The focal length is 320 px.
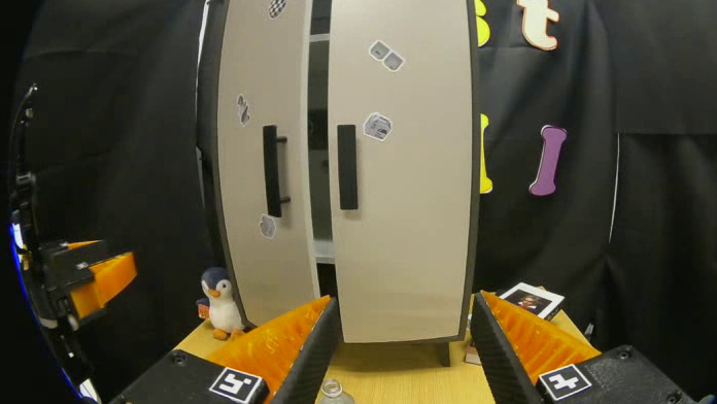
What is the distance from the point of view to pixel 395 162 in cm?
50.3

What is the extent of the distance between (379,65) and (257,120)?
0.798ft

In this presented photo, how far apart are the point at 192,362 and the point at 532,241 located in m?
1.199

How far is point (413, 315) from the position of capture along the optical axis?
567 mm

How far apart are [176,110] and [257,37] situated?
2.348ft

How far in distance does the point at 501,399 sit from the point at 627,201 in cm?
123.8

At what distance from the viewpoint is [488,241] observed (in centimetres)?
105.9

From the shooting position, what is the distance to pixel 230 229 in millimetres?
620

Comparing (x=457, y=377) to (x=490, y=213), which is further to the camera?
(x=490, y=213)

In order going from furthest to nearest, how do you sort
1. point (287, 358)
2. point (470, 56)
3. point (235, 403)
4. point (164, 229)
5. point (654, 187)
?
point (164, 229) → point (654, 187) → point (470, 56) → point (287, 358) → point (235, 403)

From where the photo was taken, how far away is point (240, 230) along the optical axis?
23.74 inches

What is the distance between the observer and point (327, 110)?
50.7 cm

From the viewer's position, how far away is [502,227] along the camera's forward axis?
3.413 ft

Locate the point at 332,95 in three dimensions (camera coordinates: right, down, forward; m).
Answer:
(-0.047, -0.197, 0.485)

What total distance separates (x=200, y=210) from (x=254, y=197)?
2.458ft

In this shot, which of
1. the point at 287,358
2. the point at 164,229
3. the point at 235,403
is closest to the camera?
the point at 235,403

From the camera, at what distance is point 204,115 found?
1.117 metres

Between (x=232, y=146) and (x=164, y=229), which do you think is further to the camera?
(x=164, y=229)

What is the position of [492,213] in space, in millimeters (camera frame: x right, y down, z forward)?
(471, 50, 1031)

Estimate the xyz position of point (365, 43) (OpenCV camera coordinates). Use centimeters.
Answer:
(0.3, -29.9, 45.9)

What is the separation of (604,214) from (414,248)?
0.953 meters

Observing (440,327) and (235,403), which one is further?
(440,327)

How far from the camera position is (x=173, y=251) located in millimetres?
1024
